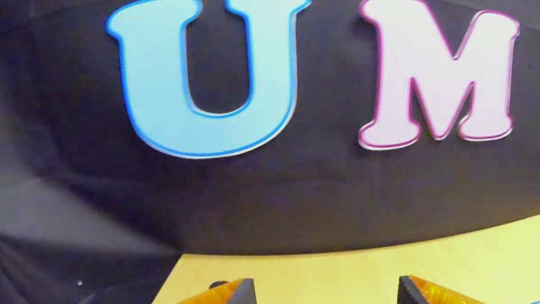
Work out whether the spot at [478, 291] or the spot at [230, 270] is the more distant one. The spot at [230, 270].
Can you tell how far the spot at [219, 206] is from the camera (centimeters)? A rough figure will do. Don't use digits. Fifty-eight centimetres.
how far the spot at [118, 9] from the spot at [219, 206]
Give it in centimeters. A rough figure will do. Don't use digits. Forty-seven centimetres.
